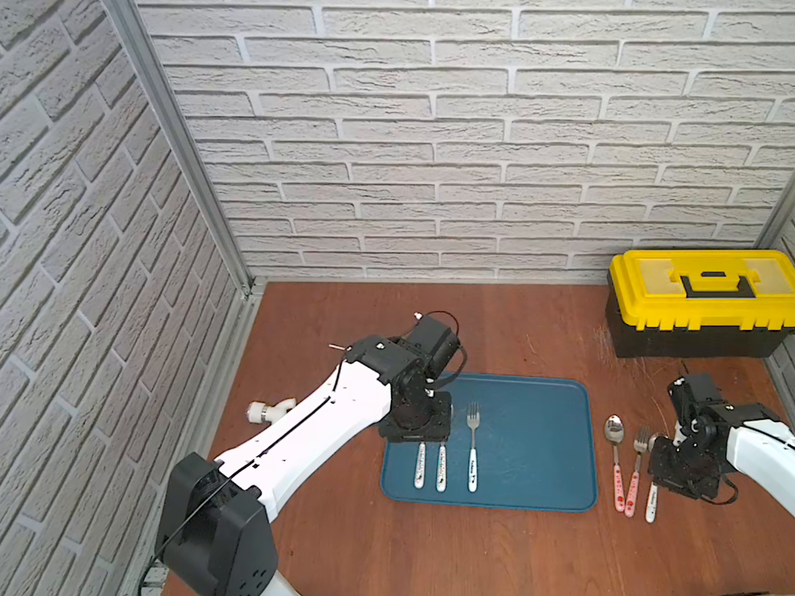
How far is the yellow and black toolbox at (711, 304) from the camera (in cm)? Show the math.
Endpoints: (711, 250), (711, 358)
True size ≈ 23.5 cm
Size in the image = 358 - 250 = 108 px
Focal length ≈ 520 px
Depth = focal length × true size / size in the image = 520 × 23.5 / 108 = 113.1 cm
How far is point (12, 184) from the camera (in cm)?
61.7
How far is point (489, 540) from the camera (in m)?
0.861
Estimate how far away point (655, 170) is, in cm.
103.9
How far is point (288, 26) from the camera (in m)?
0.832
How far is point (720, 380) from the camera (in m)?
1.060
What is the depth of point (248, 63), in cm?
88.0
